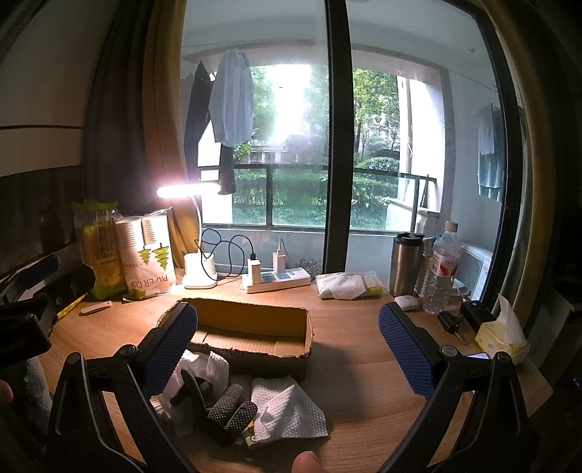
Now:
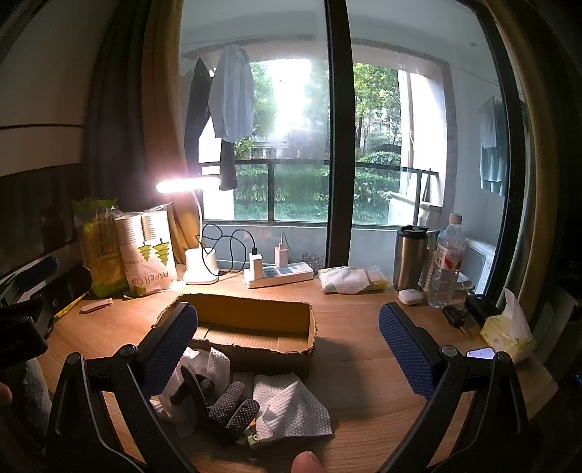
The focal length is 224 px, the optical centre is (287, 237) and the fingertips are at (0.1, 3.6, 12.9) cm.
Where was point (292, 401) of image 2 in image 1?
[289, 403]
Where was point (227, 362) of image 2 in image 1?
[226, 366]
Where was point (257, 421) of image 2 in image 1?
[255, 422]
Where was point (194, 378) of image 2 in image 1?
[193, 380]
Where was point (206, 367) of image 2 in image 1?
[206, 370]
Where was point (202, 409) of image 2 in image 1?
[200, 410]
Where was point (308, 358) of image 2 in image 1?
[305, 362]
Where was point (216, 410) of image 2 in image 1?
[215, 411]
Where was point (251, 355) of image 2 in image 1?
[249, 359]
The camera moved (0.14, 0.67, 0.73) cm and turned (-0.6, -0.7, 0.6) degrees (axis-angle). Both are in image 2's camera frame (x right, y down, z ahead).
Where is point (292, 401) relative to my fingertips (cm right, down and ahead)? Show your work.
Match in image 1: (289, 403)
Lens distortion: too large to triangulate
Estimated depth ≈ 22.2 cm
Right of the camera ≈ 0.6 cm
Down from the camera ≈ 20.2 cm
From the fingertips = (right, down, depth) - fingertips = (0.6, 20.2, 22.2) - (0.1, 3.6, 12.9) = (0.5, 16.6, 9.3) cm
Between the fingers? no
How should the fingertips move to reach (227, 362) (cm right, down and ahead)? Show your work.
Match in image 1: (226, 366)
Lens distortion: too large to triangulate
Estimated depth ≈ 25.8 cm
Right of the camera ≈ -8.0 cm
Down from the camera ≈ 16.7 cm
From the fingertips = (right, down, depth) - fingertips = (-8.0, 16.7, 25.8) - (0.1, 3.6, 12.9) = (-8.1, 13.1, 12.9) cm
Between the fingers? no
